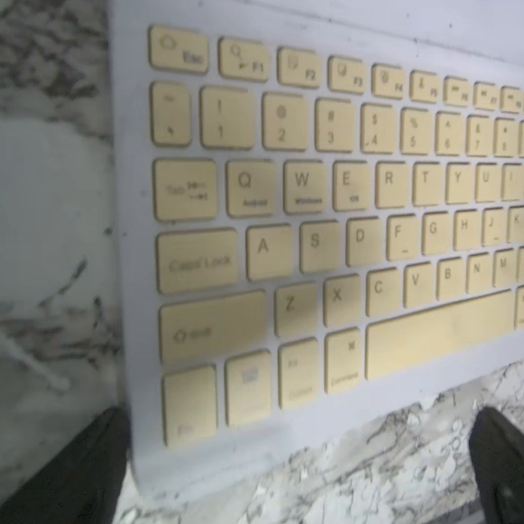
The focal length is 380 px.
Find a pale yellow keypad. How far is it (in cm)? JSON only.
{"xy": [178, 48], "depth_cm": 9.1}
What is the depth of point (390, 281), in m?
0.127
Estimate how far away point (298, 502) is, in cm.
12.5
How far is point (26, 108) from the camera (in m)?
0.080
